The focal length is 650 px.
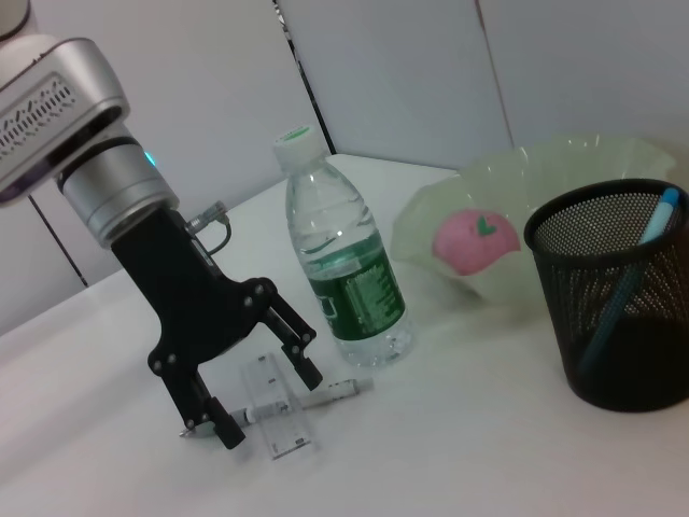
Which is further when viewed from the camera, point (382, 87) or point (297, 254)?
point (382, 87)

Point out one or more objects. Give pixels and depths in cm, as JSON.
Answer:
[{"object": "ruler", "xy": [285, 429], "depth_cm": 45.5}, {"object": "pen", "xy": [336, 389], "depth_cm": 46.1}]

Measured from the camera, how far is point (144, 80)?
866 mm

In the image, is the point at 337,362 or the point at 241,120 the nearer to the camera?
the point at 337,362

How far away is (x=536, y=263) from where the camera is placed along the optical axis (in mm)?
358

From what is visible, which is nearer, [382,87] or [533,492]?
[533,492]

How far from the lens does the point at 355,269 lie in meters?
0.44

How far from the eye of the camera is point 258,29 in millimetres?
918

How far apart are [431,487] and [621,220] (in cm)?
18.7

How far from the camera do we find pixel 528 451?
36.4cm

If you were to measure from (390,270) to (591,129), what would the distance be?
0.792ft

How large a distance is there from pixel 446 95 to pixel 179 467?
47.0 cm

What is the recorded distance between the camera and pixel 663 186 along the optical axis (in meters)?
0.35

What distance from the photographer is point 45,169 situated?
0.38 metres

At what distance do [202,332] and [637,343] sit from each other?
245 millimetres

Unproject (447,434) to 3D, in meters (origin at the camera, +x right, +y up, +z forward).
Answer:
(0.058, -0.106, 0.397)

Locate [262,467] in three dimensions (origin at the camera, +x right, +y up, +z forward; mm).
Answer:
(-59, -137, 430)

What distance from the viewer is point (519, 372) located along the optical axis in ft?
1.39
